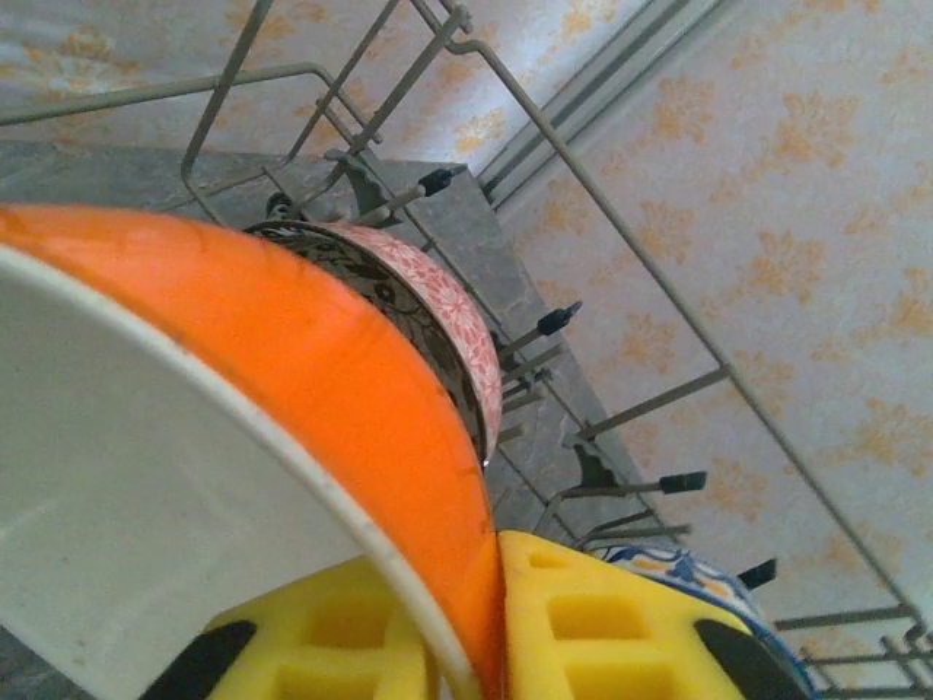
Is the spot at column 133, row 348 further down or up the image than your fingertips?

The spot at column 133, row 348 is further up in the image.

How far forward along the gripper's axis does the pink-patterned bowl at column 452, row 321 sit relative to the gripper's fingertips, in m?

Close to 0.076 m.

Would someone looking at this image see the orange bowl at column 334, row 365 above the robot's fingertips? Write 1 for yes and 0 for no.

1.

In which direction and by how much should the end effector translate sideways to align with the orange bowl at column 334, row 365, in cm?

Roughly 1.6 cm to the left.

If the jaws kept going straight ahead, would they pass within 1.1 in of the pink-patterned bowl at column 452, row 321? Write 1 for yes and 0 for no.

1

